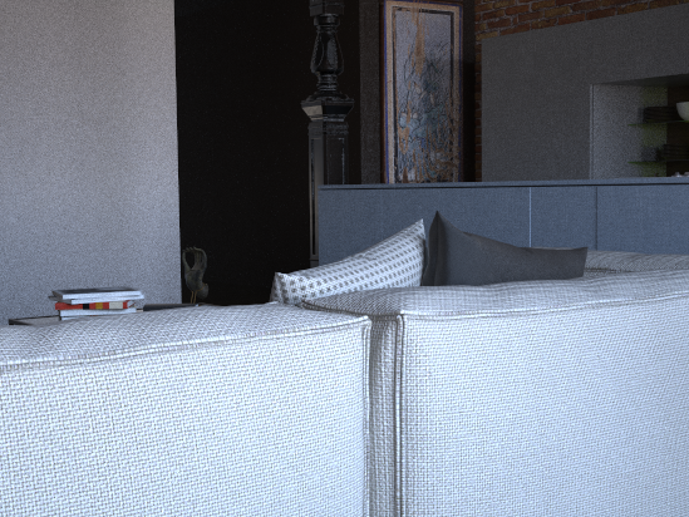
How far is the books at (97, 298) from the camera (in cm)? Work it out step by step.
Opposite edges: (50, 298), (144, 296)
True size ≈ 31.7 cm
Apparent size = √((144 - 50)² + (298 - 296)²) = 94 px
Focal length ≈ 1110 px
Depth = focal length × true size / apparent size = 1110 × 31.7 / 94 = 374.3 cm
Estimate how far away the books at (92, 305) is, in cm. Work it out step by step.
Opposite edges: (54, 307), (141, 304)
True size ≈ 29.2 cm
Apparent size = √((141 - 54)² + (307 - 304)²) = 87 px
Depth = focal length × true size / apparent size = 1110 × 29.2 / 87 = 372.6 cm
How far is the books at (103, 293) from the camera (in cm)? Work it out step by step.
Opposite edges: (49, 295), (142, 293)
True size ≈ 31.1 cm
Apparent size = √((142 - 49)² + (295 - 293)²) = 93 px
Depth = focal length × true size / apparent size = 1110 × 31.1 / 93 = 371.2 cm
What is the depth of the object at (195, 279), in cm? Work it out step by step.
Opposite edges: (194, 247), (196, 302)
True size ≈ 20.2 cm
Apparent size = √((196 - 194)² + (302 - 247)²) = 55 px
Depth = focal length × true size / apparent size = 1110 × 20.2 / 55 = 407.7 cm
